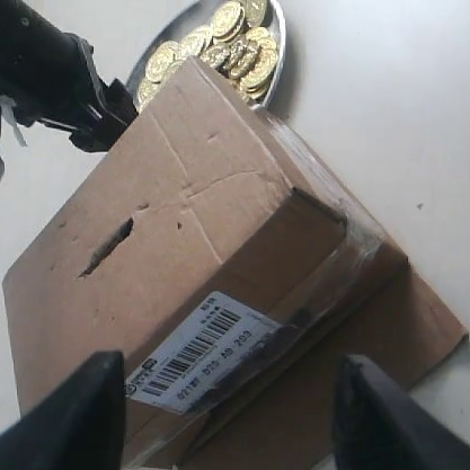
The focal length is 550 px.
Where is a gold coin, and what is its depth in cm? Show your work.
Location: (161, 59)
Edges: (148, 79), (173, 42)
Span in the image = √((173 - 148)² + (79 - 42)²) = 45 px
Real span ≈ 4.2 cm
Distance = focal length × real span / span in the image = 550 × 4.2 / 45 = 51.3 cm
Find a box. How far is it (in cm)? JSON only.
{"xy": [210, 241], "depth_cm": 25.0}
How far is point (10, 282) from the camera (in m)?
0.359
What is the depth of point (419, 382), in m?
0.274
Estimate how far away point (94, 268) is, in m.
0.303
